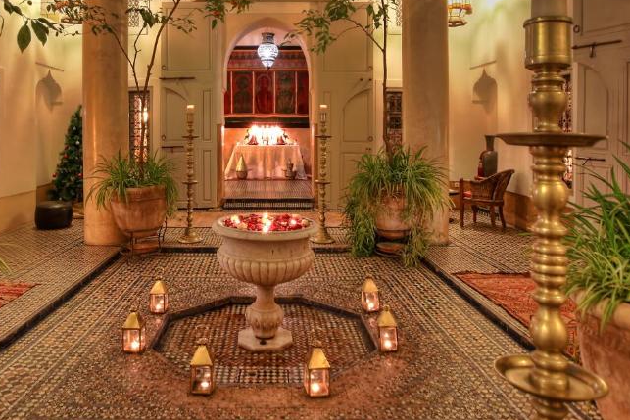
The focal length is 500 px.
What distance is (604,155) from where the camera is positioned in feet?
14.2

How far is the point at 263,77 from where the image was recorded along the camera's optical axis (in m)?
13.7

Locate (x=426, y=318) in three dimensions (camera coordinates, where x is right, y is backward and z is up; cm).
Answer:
(70, -343, -69)

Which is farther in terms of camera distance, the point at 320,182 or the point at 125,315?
the point at 320,182

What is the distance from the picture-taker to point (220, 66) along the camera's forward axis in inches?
303

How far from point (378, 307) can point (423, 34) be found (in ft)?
10.2

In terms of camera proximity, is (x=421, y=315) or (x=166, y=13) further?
(x=166, y=13)

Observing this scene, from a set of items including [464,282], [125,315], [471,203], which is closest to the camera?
[125,315]

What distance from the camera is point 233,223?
304cm

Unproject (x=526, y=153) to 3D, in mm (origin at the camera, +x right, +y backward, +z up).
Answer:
(2558, -6432, 723)

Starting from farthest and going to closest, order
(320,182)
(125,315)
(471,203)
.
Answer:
(471,203)
(320,182)
(125,315)

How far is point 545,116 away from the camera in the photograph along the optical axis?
1063mm

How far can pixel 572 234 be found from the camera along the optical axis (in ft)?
5.41

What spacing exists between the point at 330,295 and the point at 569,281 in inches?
96.3

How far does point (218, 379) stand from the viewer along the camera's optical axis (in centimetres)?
257

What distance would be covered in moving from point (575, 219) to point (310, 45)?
684 cm

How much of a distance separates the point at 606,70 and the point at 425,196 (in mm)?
1773

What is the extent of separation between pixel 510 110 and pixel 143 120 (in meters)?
4.68

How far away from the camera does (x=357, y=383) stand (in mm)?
2527

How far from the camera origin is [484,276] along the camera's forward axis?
14.2 ft

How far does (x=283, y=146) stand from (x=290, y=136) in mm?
2821

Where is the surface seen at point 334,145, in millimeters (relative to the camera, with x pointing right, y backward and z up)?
(288, -8006, 1053)

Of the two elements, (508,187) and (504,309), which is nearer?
(504,309)
